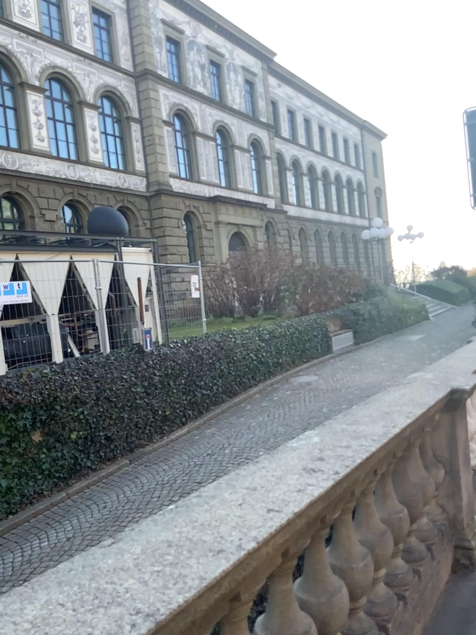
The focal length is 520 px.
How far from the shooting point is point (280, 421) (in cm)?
225

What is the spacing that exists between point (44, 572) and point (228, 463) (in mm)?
739

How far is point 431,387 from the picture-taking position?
2.79 metres

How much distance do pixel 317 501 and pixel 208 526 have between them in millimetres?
338

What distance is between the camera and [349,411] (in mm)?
2328

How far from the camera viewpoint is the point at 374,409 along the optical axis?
2344 mm

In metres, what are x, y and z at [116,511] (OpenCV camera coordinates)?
(-0.30, 0.50, 1.31)

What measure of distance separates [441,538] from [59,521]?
2472mm

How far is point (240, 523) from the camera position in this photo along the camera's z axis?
3.93ft

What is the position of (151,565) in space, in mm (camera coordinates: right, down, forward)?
(-167, 496, 1014)

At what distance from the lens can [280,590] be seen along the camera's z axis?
1.55 meters

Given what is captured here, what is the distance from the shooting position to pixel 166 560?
1.03 m

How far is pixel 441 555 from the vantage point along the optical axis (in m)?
2.76

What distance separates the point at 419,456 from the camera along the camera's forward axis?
8.93ft

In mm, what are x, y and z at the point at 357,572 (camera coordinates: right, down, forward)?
(443, 967, 1919)
